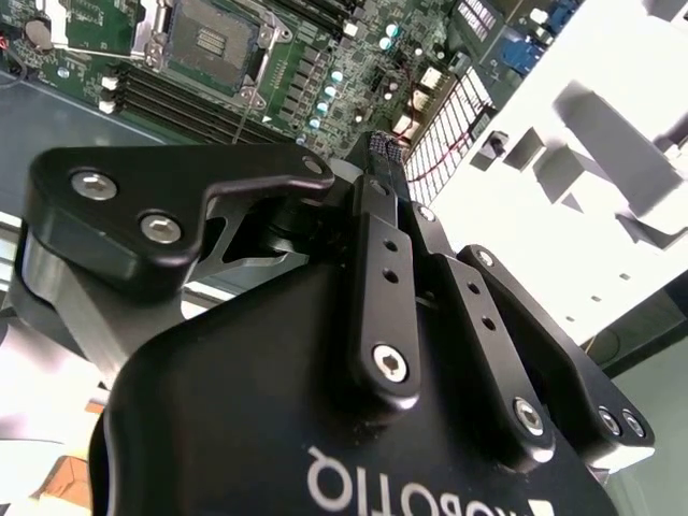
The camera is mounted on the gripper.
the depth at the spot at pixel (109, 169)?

Approximately 8.0 cm.

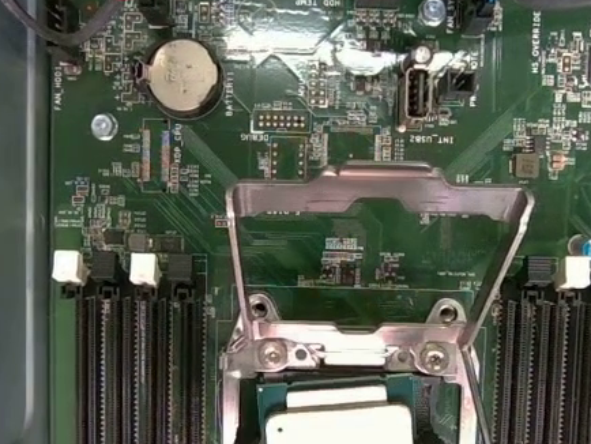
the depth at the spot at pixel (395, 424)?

Approximately 15.1 cm.

